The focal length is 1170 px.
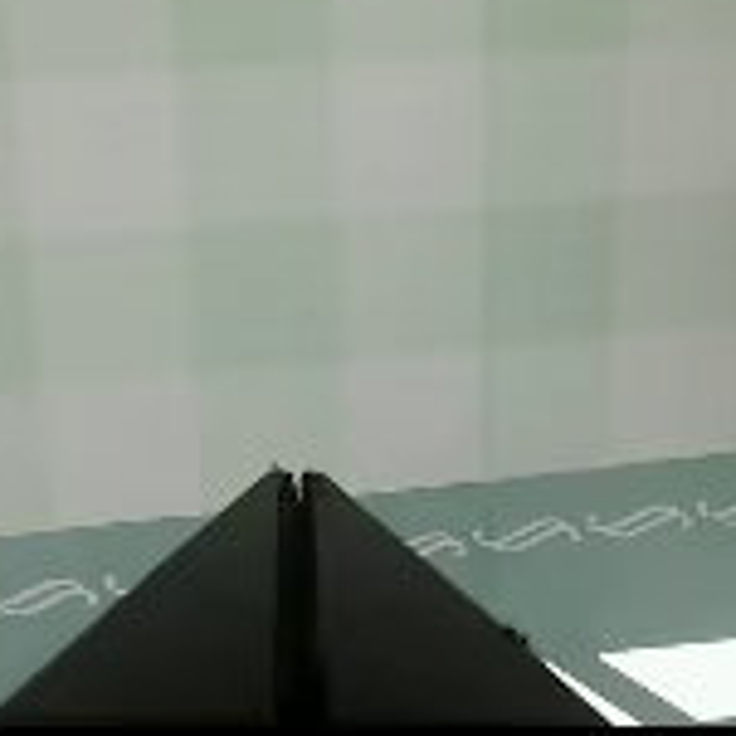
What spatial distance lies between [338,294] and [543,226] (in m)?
0.059

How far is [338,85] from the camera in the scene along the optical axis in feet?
0.962

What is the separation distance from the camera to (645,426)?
342 mm

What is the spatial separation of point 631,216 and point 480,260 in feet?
0.145

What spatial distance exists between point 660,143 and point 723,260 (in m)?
0.040

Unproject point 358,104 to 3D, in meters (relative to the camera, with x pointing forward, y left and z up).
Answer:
(0.296, 0.002, 0.067)

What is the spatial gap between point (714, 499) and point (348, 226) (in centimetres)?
14.1

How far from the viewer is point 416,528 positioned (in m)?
0.334

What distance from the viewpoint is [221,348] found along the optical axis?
0.305m

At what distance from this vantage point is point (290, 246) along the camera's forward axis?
30.2cm

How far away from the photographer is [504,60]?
302 millimetres

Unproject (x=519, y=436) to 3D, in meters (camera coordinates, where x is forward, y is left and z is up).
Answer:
(0.333, -0.042, -0.019)

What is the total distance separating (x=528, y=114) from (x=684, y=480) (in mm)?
120

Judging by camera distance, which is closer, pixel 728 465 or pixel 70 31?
pixel 70 31

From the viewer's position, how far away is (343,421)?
1.047ft

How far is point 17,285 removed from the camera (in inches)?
11.34

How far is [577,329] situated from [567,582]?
7.8 cm

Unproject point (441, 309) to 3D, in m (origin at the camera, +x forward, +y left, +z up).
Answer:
(0.317, -0.020, 0.016)

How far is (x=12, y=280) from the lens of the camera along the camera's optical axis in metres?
0.287
